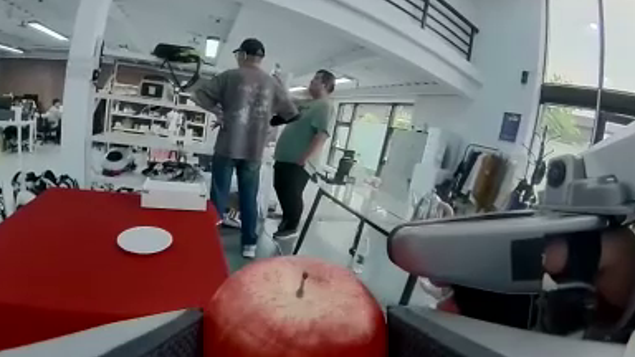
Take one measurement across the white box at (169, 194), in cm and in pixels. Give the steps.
Actual size ≈ 24.4 cm
Opposite edges: (142, 193), (207, 196)
Size in the image = √((207 - 142)² + (196 - 193)²) = 65 px
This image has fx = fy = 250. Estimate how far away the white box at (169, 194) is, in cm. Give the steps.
Depth = focal length · actual size / size in the image = 250 · 24.4 / 65 = 93.8 cm
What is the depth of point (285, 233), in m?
2.54
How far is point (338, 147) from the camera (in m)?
6.94
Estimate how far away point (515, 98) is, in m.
3.07
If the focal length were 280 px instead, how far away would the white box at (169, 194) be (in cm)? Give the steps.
Depth = focal length · actual size / size in the image = 280 · 24.4 / 65 = 105.1 cm
